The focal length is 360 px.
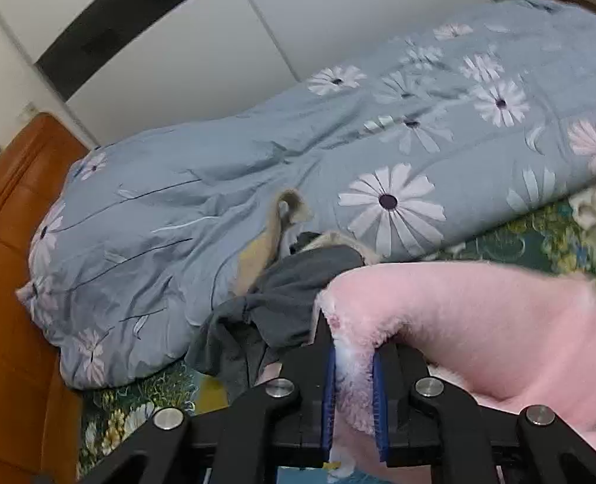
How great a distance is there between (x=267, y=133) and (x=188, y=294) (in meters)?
0.536

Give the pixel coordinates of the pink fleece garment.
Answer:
[489, 337]

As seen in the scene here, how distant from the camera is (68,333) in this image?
0.921 metres

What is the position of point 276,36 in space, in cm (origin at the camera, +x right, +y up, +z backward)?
(-10.8, 81.7, -129.4)

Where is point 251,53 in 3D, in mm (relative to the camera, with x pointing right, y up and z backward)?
(-213, 768, -1356)

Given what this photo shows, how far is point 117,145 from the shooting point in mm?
1206

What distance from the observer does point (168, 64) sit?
1.360 metres

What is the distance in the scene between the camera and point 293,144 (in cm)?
101.1

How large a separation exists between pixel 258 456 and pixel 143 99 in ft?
5.558

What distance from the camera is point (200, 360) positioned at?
61.5cm

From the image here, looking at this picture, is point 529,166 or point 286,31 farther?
point 286,31

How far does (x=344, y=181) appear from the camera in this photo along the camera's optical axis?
0.795 m

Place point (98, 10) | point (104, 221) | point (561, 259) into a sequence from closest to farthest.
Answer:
point (561, 259) → point (104, 221) → point (98, 10)

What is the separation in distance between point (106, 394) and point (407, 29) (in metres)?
1.702

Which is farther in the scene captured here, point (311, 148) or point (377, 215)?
point (311, 148)

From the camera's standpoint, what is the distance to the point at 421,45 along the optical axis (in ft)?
3.635

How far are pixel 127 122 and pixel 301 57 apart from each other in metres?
0.860

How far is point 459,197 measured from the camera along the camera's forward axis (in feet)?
2.087
